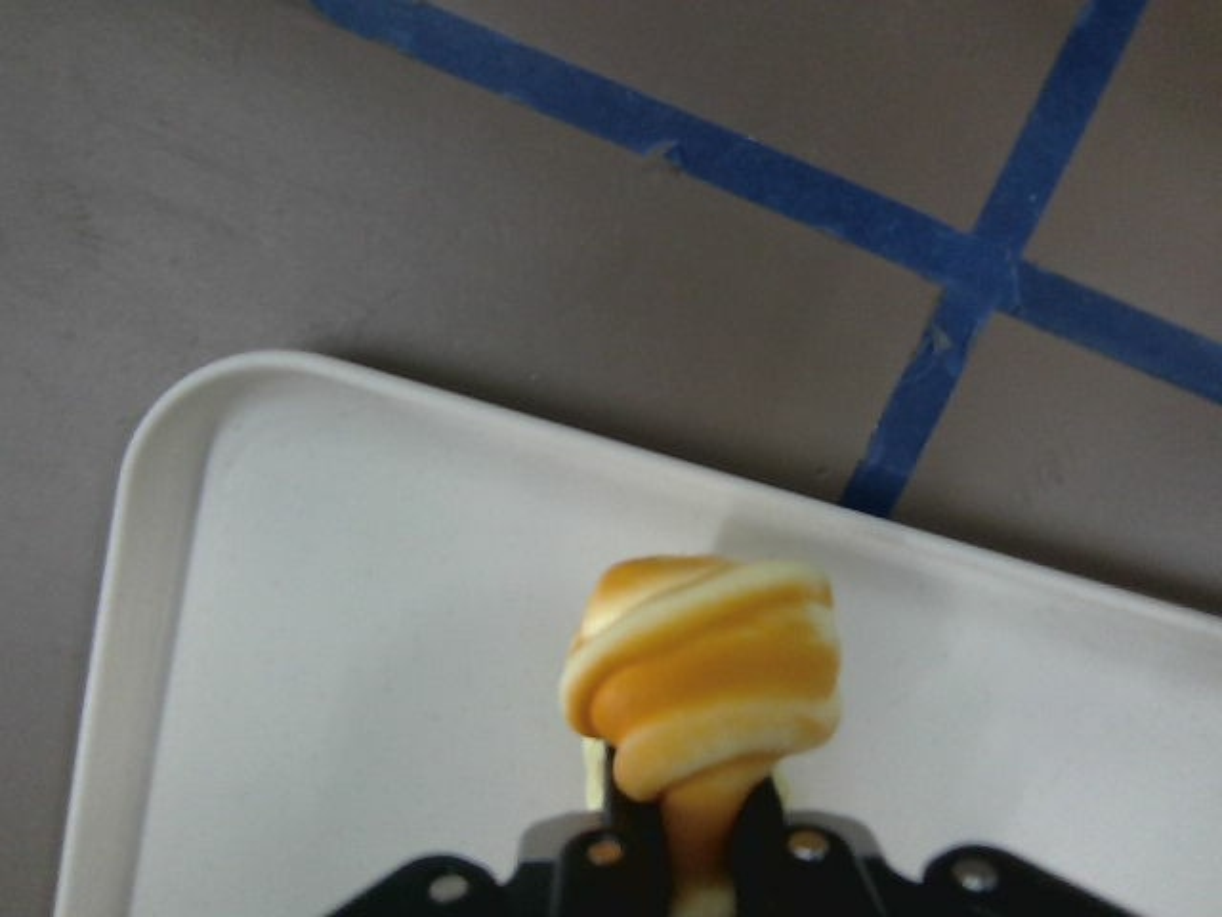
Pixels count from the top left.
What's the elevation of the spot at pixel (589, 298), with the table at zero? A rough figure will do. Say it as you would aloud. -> zero centimetres
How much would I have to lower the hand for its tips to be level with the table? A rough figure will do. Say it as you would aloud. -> two centimetres
